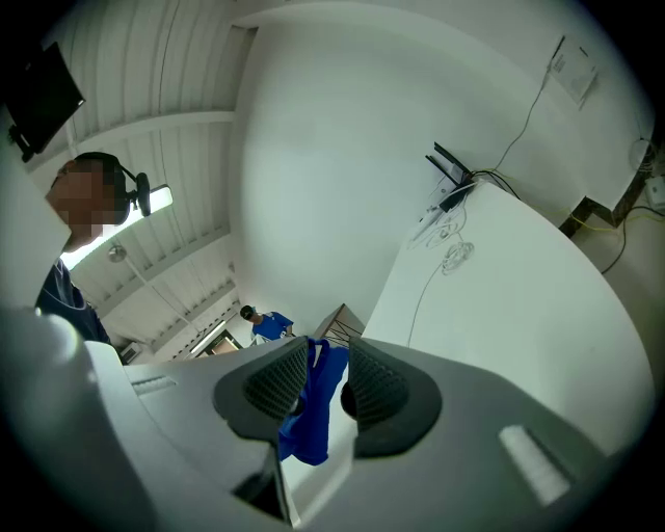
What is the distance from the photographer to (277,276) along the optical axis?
82.77 inches

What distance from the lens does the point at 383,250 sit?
111.1 centimetres

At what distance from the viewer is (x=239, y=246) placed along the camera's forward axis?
228.4 cm

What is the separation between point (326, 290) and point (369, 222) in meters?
0.92

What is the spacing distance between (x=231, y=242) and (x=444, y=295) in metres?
2.87

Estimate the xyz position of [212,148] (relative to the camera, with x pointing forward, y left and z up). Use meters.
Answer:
(1.223, 1.265, 1.225)

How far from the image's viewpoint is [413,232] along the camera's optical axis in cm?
86.2

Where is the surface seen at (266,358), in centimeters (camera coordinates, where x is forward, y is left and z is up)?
(7.5, 3.5, -5.3)

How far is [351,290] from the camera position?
1.50 m

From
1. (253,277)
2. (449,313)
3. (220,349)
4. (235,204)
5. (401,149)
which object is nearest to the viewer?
(449,313)

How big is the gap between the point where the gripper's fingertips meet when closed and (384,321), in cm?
43.5

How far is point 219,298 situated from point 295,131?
3.68 meters

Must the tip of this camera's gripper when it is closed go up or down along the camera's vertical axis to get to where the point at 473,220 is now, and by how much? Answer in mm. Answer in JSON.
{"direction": "up", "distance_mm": 173}

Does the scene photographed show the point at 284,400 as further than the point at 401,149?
No

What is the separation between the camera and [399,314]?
0.43m

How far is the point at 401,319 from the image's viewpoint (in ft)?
1.31

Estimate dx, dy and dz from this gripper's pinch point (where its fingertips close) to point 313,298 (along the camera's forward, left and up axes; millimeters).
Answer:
(1817, 211, -399)

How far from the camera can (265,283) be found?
2.44 m

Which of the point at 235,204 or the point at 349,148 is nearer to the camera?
the point at 349,148

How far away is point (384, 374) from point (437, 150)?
846 mm

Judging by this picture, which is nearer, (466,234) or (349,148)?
(466,234)

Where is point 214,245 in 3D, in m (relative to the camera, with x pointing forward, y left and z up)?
(2.291, 1.951, 0.281)

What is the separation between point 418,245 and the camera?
0.69 meters

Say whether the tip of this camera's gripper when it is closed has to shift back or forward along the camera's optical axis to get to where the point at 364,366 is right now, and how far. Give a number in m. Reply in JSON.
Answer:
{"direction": "back", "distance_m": 0.025}

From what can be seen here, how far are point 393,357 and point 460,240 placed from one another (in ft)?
1.51

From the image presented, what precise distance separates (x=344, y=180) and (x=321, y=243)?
0.58 m

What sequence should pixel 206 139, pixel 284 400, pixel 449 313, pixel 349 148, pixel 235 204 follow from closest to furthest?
pixel 284 400 < pixel 449 313 < pixel 349 148 < pixel 206 139 < pixel 235 204
